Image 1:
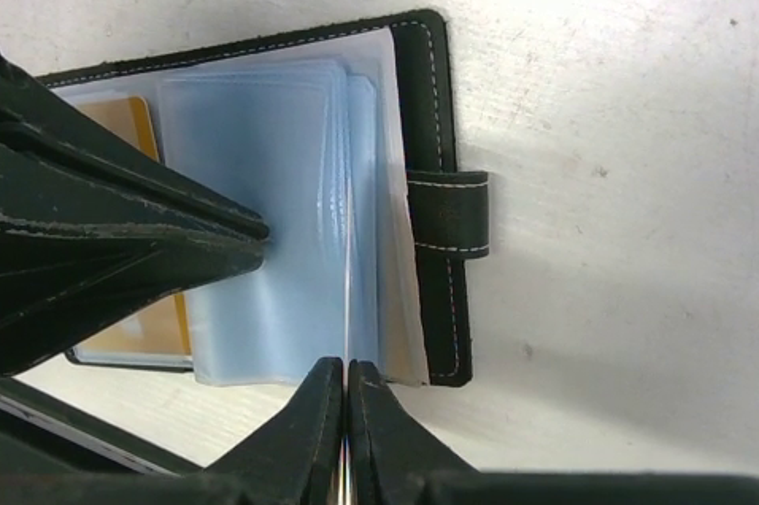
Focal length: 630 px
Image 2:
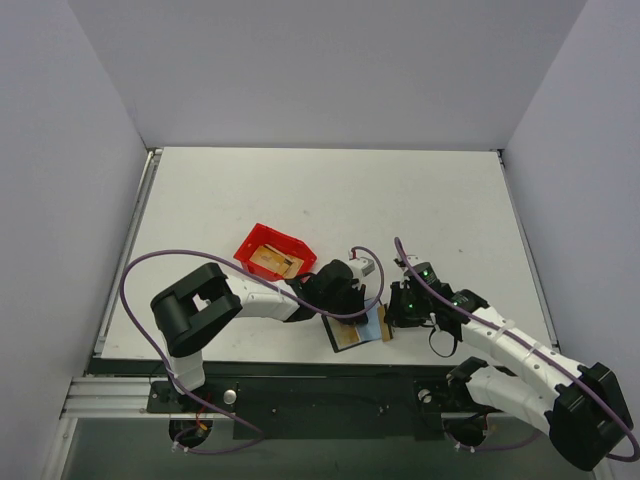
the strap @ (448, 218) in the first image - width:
19 millimetres
